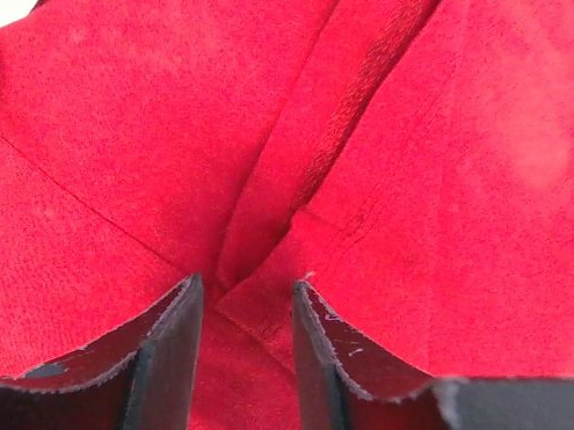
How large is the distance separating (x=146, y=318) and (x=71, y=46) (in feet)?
0.28

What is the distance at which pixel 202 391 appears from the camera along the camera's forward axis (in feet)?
0.53

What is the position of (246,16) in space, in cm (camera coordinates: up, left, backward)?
(6.1, 1.3, -14.1)

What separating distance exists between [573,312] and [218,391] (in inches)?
5.93

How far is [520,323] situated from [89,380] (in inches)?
7.01

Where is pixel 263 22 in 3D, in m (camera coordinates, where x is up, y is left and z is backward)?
(0.059, 0.007, -0.142)

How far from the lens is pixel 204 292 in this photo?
0.15 m

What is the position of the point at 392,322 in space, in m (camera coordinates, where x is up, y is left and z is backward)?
(-0.041, -0.040, -0.174)

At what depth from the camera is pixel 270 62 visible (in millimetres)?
145

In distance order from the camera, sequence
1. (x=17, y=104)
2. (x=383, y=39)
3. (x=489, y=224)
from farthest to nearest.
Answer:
1. (x=489, y=224)
2. (x=383, y=39)
3. (x=17, y=104)

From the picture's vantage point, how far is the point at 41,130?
13.4 centimetres

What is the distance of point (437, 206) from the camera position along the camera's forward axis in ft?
0.56

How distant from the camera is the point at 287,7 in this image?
0.14 m

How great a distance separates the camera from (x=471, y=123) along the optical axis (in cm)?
16.8

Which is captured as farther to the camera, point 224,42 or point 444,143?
point 444,143

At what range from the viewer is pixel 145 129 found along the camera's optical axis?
141 millimetres

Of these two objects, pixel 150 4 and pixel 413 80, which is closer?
pixel 150 4

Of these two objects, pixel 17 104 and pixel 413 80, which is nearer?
pixel 17 104

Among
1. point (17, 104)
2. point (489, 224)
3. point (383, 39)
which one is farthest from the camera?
point (489, 224)

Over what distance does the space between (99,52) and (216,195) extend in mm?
56

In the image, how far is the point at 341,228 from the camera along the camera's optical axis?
16.1cm

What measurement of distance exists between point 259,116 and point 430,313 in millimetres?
101

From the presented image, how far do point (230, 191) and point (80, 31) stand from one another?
65 mm
